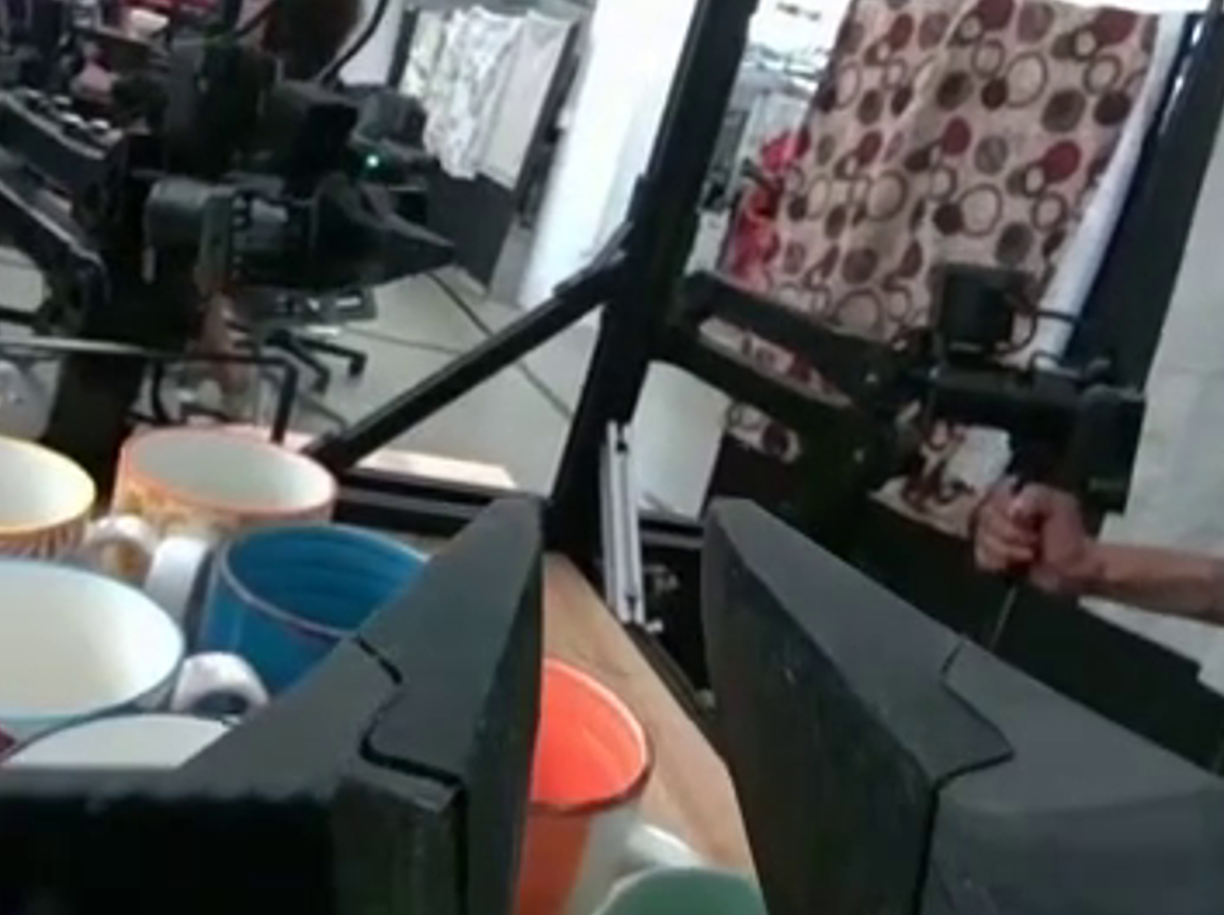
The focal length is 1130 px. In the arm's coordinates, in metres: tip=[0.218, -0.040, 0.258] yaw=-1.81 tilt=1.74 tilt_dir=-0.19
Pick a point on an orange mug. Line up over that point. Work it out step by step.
Orange mug: at (591, 843)
Where the gripper would land: below the image
Gap right in the image ≈ 0.040 m
Gap up in the image ≈ 0.167 m
Image right, in the arm's axes = (cos(yaw), sin(yaw)) = (cos(-1.81), sin(-1.81)) = (-0.237, -0.972)
Image up, in the arm's axes = (-sin(yaw), cos(yaw)) = (0.972, -0.237)
Move = gap right * image right + gap up * image up = 0.040 * (-0.237, -0.972) + 0.167 * (0.972, -0.237) = (0.153, -0.078) m
New position = tip + move = (0.218, -0.040) + (0.153, -0.078) = (0.371, -0.118) m
Distance to move = sqrt(0.153^2 + (-0.078)^2) = 0.172 m
Lined up already (within 0.02 m)? 0.172 >= 0.02, so no
